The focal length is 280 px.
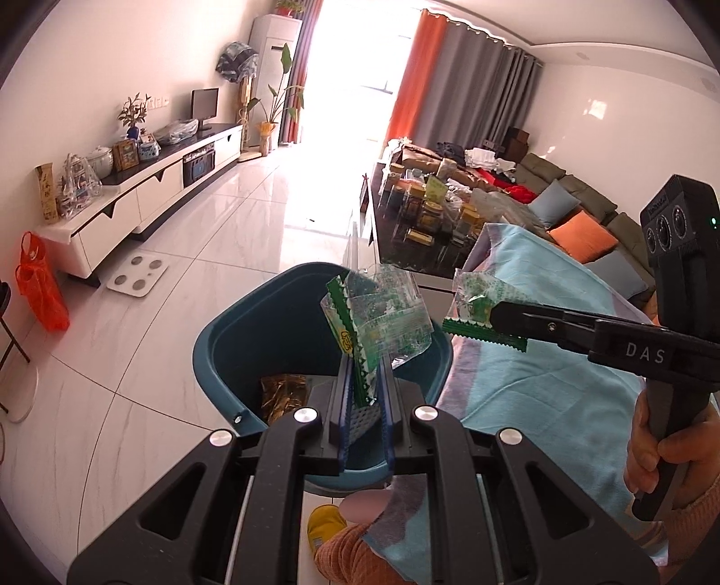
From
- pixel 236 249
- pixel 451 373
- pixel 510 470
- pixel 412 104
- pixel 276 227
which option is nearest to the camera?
pixel 510 470

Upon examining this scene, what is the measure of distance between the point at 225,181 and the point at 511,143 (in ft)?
11.501

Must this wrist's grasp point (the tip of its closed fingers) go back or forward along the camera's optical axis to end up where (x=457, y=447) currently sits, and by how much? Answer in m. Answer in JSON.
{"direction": "back", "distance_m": 0.073}

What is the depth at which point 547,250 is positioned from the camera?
39.4 cm

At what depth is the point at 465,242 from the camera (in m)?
0.983

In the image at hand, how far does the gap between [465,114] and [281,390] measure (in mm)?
4066

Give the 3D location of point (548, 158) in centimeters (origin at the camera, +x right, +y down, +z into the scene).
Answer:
(228.4, -161.7, 256.7)

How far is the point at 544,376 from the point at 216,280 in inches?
49.93

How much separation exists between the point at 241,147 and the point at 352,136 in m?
1.702

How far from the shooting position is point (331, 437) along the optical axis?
0.224 feet

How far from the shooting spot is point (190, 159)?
4.808ft

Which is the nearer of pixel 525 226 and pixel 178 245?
pixel 178 245

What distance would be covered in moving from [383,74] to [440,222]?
3291 millimetres

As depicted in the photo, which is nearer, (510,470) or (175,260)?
(510,470)

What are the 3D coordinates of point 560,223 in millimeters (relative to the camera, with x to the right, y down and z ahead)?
(1661, -553, 1845)

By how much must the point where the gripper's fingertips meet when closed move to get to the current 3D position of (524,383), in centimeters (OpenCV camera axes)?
(12.3, 3.6, 4.6)

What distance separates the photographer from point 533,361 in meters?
0.192

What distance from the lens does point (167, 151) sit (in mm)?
1282

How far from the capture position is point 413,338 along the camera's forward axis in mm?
119

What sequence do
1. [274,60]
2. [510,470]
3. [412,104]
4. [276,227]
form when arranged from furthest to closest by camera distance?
[412,104]
[274,60]
[276,227]
[510,470]

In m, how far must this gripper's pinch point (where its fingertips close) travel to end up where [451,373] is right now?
0.103

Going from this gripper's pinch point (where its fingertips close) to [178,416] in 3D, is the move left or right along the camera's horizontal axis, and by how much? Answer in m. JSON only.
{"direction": "left", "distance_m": 0.569}

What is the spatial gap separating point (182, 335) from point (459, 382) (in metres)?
1.019

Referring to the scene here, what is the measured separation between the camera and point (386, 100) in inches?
126.06

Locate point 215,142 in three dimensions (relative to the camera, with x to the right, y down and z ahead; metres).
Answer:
(-1.194, -1.190, 1.773)

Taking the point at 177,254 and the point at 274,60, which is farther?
the point at 274,60

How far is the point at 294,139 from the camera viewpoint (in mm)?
3243
